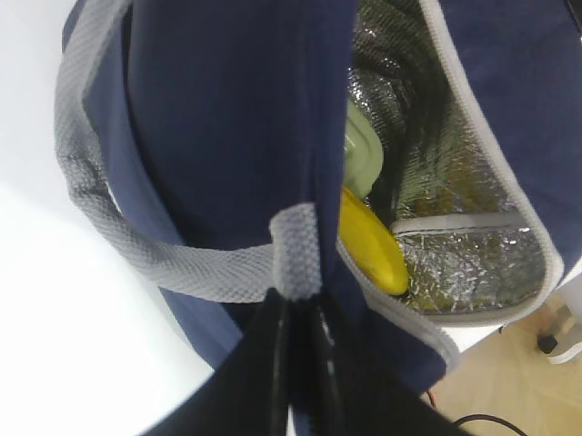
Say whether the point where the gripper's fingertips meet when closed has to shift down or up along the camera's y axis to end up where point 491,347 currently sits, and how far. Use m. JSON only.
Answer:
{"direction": "down", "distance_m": 0.375}

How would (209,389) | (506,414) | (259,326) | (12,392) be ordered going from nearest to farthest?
1. (209,389)
2. (259,326)
3. (12,392)
4. (506,414)

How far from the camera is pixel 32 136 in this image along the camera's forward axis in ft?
0.88

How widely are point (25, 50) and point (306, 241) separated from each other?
256mm

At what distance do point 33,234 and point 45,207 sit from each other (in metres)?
0.02

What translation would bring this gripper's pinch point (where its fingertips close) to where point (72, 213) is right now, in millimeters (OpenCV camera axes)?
(-134, -26, 151)

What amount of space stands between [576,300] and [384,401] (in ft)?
4.81

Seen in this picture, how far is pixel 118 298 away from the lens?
274mm

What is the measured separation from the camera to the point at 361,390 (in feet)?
0.24

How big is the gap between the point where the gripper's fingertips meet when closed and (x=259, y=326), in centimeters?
2.8

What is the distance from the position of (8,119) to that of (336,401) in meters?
0.27

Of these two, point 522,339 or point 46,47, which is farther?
point 522,339

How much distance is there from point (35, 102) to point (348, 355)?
26.5 centimetres

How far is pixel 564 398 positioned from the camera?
1341 millimetres

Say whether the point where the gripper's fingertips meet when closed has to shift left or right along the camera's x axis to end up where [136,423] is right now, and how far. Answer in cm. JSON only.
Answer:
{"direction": "left", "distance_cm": 9.4}

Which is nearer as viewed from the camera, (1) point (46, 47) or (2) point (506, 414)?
(1) point (46, 47)

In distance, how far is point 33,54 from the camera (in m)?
0.27

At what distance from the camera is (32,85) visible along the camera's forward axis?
27.2cm

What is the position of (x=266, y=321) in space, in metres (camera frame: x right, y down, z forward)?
(-0.005, 0.025, 0.096)

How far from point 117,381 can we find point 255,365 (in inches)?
8.84

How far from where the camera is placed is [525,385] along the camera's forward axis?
4.264 ft

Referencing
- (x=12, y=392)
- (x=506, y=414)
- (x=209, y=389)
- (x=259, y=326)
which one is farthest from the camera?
(x=506, y=414)

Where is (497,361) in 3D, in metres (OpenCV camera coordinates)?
(0.583, 0.448, 1.275)

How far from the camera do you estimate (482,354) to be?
1.26 m

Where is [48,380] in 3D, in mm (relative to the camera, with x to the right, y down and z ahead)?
(-137, 100, 255)

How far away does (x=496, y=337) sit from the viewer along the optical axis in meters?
1.28

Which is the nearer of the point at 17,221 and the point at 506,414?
the point at 17,221
